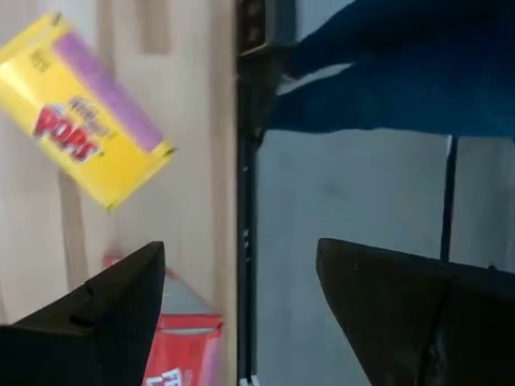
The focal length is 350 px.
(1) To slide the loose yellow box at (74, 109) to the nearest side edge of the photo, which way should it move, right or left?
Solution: Left
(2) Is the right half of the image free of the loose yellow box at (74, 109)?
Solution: Yes
